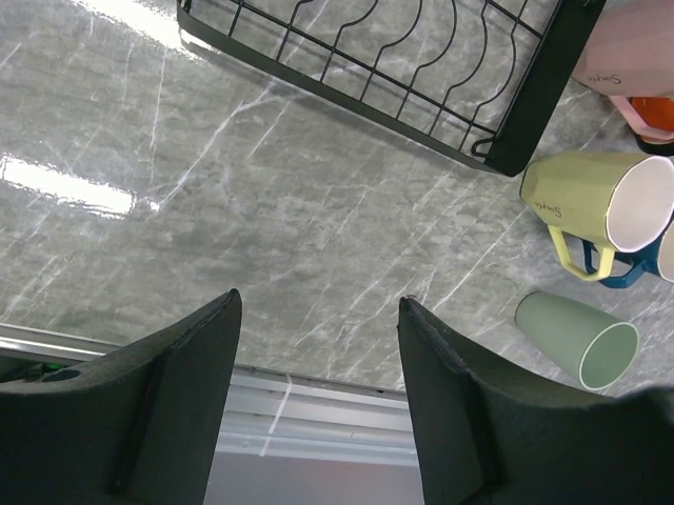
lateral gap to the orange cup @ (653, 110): right: 11.7 inches
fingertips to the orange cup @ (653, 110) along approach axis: 10.5 inches
